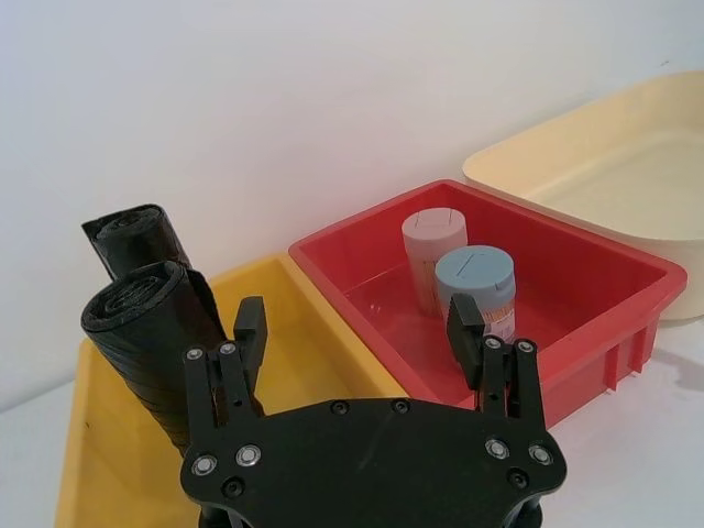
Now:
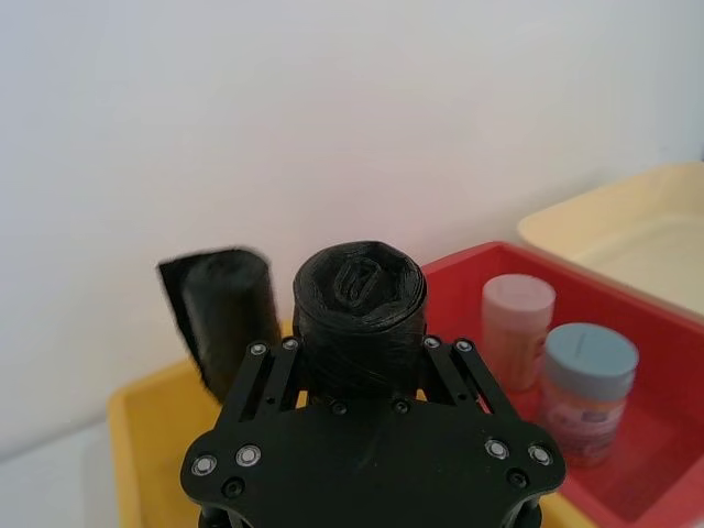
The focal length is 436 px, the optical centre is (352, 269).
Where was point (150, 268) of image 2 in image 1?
hidden
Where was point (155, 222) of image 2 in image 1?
[114, 195]
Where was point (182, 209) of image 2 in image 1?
[135, 182]
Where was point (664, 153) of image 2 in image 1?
[668, 67]
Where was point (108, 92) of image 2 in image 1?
[48, 87]
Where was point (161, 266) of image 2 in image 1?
[84, 226]
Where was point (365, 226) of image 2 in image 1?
[317, 179]
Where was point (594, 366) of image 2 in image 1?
[471, 281]
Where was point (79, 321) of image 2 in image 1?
[67, 285]
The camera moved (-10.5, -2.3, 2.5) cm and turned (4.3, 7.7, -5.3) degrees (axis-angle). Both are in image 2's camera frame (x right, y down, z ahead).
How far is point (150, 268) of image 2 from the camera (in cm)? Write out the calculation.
Match in image 1: hidden, so can't triangulate
Depth by eye ≈ 34.1 cm
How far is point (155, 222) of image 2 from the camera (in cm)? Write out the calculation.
Match in image 1: (114, 195)
Lens distortion: small
Without the rotation = (114, 195) rotated by (-4.3, -7.7, 5.3) degrees = (42, 197)
Parallax in x = 42 - 155 = -113 px
Pixels from centre = 42 - 352 = -310 px
Depth = (focal length · move right - pixels from centre · move ahead) / parallax = (436 · (-10.5) - (-310) · 2.5) / (-113) = (-4578 - (-775)) / (-113) = -3803 / (-113) = 33.7 cm
